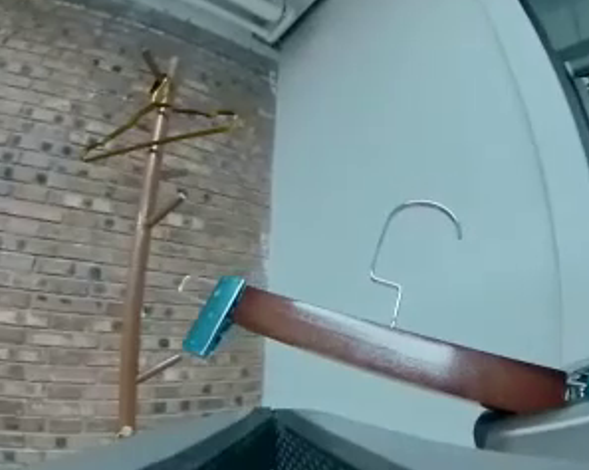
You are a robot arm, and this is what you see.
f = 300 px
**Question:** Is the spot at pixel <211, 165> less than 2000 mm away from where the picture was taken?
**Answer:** yes

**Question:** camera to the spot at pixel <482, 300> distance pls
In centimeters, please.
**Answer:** 58.6 cm

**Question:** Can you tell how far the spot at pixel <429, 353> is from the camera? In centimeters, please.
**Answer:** 14.2 cm

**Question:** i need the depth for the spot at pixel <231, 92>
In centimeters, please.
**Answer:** 132.3 cm

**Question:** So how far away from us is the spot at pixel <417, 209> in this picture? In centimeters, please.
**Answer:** 76.6 cm

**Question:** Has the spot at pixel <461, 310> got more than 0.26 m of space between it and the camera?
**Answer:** yes

